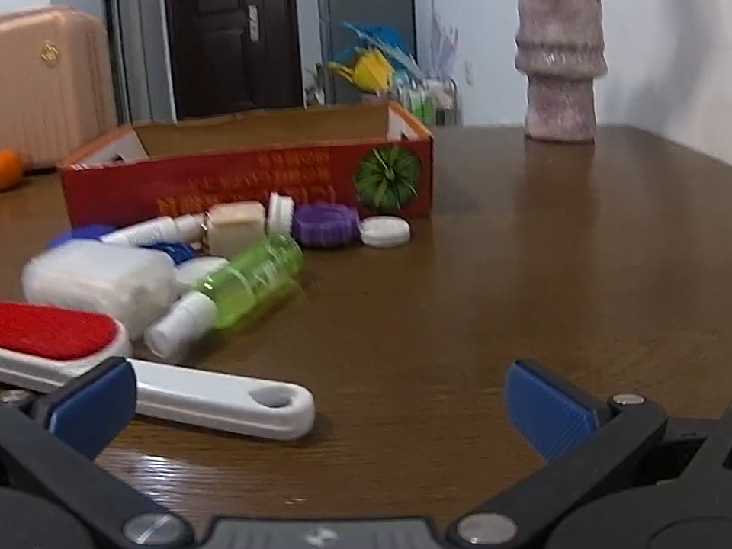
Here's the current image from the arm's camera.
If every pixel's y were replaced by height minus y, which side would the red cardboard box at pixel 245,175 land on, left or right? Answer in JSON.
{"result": "left"}
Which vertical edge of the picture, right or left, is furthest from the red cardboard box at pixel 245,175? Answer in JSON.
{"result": "right"}
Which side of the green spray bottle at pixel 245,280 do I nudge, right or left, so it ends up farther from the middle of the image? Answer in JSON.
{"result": "right"}
